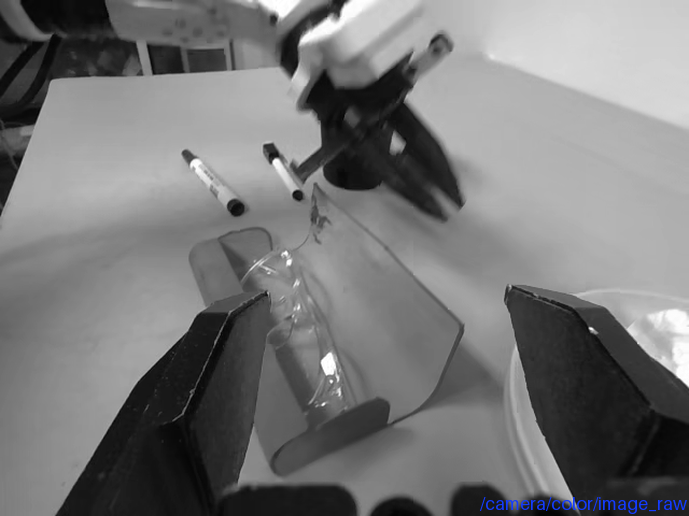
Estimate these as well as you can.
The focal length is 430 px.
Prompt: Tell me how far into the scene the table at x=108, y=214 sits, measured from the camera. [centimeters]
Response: ~33.0 centimeters

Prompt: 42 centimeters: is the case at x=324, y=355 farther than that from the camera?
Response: no

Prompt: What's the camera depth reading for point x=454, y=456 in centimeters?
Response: ~18.6 centimeters

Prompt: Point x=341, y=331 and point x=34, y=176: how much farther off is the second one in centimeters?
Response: ~13.0 centimeters

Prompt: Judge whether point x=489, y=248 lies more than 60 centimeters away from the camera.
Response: no

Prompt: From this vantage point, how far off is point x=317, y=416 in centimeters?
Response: ~19.3 centimeters

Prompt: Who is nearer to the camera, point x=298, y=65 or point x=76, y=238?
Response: point x=298, y=65

